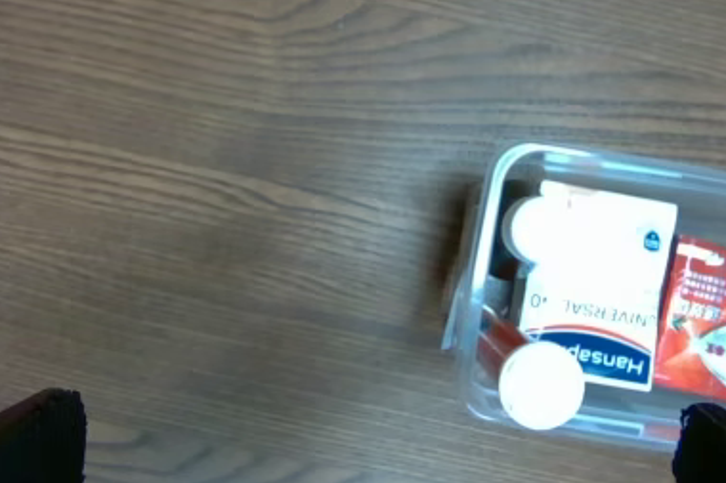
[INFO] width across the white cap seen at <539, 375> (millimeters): 33
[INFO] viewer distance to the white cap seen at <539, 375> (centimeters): 24
